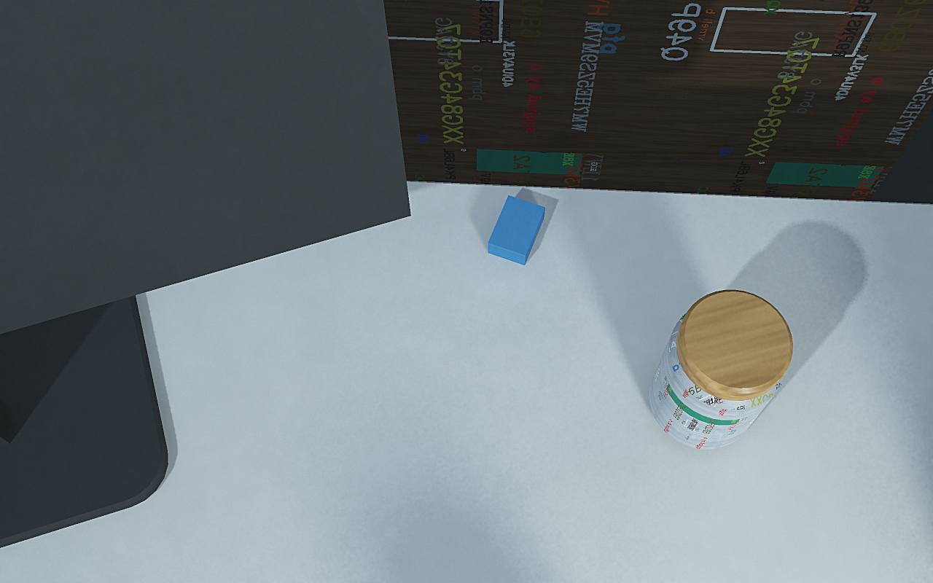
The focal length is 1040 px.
viewer distance to the jar near 720,369 (metres) = 0.506
the point at 605,148 depth estimate (metres) = 1.180
d_depth(the block near 516,229, the point at 721,409) (metres) = 0.114
the point at 643,365 distance to camera (metres) = 0.610
the point at 670,324 z distance from camera (metres) = 0.621
real distance the jar near 720,369 to the block near 516,229 (metres) = 0.175
Euclidean the point at 721,409–the point at 643,365 (metres) = 0.095
